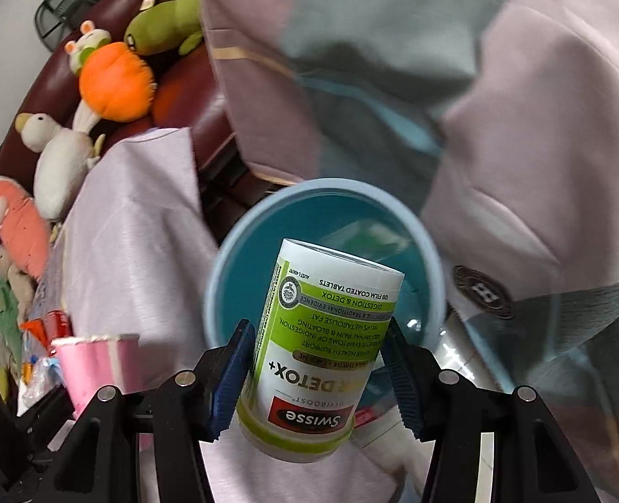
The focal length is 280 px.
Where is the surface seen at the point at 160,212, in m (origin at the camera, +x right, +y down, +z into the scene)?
(-0.216, -0.057, 0.362)

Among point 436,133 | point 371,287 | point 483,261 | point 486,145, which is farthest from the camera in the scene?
point 483,261

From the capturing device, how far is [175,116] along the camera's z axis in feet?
1.728

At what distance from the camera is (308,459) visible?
0.091 m

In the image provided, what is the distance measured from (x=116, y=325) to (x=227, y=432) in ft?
0.583

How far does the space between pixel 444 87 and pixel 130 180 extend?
17.09 inches

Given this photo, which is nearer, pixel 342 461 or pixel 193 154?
pixel 342 461

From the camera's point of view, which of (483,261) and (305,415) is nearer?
(305,415)

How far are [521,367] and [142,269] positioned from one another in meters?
0.408

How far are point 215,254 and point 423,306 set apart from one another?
1.000 ft

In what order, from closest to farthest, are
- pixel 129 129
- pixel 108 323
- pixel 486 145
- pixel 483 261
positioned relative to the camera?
pixel 486 145 → pixel 483 261 → pixel 108 323 → pixel 129 129

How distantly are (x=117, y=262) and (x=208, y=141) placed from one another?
319 mm

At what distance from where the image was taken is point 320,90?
22.2cm

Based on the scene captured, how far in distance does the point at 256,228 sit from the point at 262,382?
225mm

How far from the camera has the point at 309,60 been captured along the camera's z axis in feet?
0.607

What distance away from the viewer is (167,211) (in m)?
0.378

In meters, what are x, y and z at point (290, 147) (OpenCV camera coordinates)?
(-0.027, -0.139, 0.358)

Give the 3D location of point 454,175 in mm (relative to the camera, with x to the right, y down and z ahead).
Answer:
(96, -51, 163)

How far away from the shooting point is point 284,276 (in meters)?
0.093

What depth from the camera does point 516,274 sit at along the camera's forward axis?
6.64 inches

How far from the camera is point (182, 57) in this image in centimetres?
63.4

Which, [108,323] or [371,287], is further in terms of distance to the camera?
[108,323]

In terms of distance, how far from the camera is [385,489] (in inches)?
7.94
